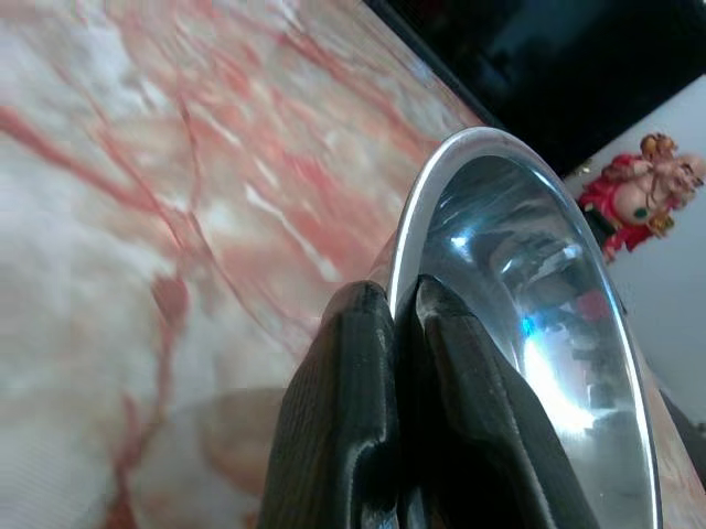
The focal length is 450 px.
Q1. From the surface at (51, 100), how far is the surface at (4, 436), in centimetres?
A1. about 15.0 centimetres

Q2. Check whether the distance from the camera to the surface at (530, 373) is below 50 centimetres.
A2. yes

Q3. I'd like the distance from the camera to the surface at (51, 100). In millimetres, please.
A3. about 197 millimetres

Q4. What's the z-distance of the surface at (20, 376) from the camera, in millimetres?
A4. about 127 millimetres

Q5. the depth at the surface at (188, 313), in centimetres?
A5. about 17.7 centimetres

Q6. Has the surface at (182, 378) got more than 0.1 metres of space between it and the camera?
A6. yes

